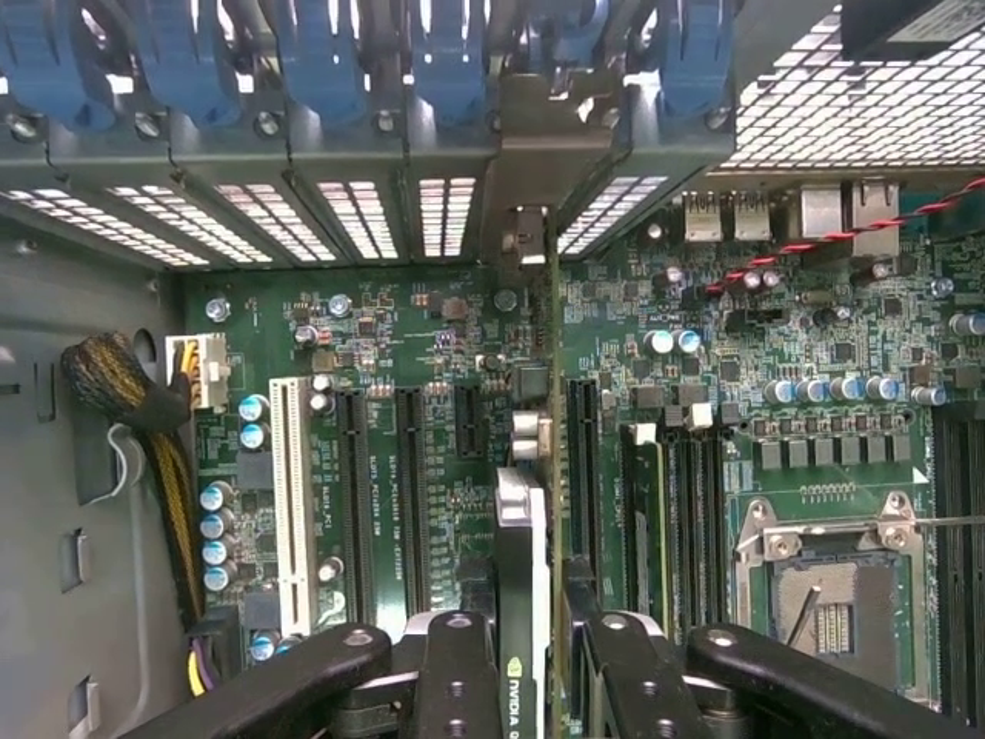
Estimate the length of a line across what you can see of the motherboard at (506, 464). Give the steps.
True span ≈ 28.1 cm
Edges: (199, 464), (941, 464)
Span in pixels = 941 - 199 = 742 px
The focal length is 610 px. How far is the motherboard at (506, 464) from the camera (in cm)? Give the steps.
Depth = focal length * true span / span in pixels = 610 * 28.1 / 742 = 23.1 cm
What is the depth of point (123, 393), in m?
0.147
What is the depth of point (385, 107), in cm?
10.7
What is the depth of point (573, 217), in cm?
16.0
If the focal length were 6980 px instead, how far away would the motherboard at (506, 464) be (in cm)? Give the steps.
Depth = focal length * true span / span in pixels = 6980 * 28.1 / 742 = 264.3 cm
